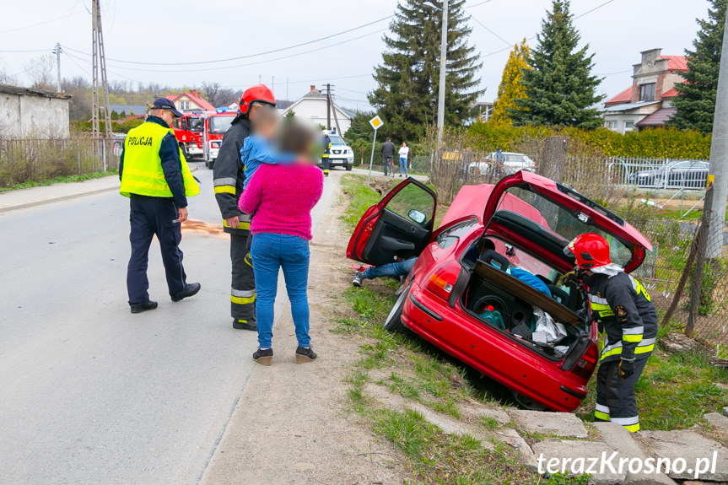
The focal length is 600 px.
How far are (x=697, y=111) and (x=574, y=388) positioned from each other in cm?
3849

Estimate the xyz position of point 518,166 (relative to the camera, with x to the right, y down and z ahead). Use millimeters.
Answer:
(4584, -2254, 17891)

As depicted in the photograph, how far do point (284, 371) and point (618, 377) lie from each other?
8.62 ft

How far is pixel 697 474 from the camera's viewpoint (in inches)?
147

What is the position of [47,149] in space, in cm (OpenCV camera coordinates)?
(-953, -280, 1816)

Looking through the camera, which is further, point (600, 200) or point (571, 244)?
point (600, 200)

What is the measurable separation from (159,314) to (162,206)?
1.05 m

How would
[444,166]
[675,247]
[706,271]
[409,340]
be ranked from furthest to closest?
[444,166] → [675,247] → [706,271] → [409,340]

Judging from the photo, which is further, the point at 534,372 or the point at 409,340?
the point at 409,340

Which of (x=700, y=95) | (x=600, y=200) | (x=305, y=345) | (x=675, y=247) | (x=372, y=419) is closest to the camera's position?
(x=372, y=419)

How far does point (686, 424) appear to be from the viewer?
15.8ft

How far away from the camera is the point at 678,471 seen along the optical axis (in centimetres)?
372

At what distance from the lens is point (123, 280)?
7.18 metres

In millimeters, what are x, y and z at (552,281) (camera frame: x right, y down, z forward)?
(1896, 389, 6047)

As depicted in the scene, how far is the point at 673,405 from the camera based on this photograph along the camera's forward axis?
5.34 m

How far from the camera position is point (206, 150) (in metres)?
29.4

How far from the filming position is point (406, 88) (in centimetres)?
4297

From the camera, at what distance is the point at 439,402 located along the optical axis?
427cm

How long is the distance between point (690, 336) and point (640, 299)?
2.43 meters

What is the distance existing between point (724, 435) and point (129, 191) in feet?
17.4

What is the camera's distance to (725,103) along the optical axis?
9.19m

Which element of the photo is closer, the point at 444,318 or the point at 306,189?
the point at 306,189

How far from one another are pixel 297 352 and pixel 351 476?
1663 millimetres
